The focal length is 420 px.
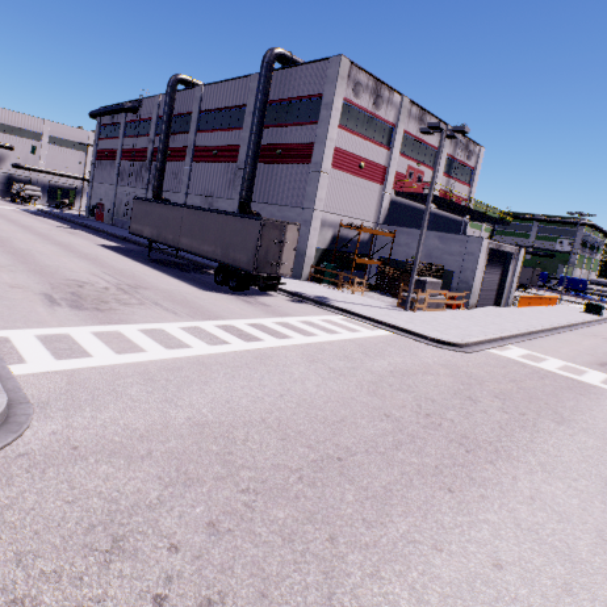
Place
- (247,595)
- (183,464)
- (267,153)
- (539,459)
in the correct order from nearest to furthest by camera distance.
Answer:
(247,595) → (183,464) → (539,459) → (267,153)

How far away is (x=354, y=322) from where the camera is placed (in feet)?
64.0

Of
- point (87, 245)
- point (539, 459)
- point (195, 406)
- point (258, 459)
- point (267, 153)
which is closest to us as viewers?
point (258, 459)

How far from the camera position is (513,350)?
2028 cm

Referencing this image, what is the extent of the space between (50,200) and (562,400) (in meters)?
83.2

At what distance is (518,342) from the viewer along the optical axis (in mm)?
22454

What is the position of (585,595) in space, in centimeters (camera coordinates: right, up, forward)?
(335, -348, 584)

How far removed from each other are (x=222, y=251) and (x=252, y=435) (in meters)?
15.7

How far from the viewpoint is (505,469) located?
8631mm

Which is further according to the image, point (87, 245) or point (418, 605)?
point (87, 245)

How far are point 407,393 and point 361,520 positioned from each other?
585 cm

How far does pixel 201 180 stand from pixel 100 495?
1370 inches

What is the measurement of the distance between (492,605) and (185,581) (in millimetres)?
3432

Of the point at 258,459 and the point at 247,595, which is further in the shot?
the point at 258,459

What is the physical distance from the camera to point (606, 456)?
1032cm

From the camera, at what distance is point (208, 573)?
470 cm

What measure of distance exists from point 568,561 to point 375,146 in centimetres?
2947

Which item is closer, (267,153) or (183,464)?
(183,464)

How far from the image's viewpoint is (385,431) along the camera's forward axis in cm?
910

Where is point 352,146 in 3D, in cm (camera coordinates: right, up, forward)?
(343, 1130, 2957)

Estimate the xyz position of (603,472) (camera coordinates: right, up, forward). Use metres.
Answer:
(5.93, -3.30, 9.48)

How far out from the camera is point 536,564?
6190mm

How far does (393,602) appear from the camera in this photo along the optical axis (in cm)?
499
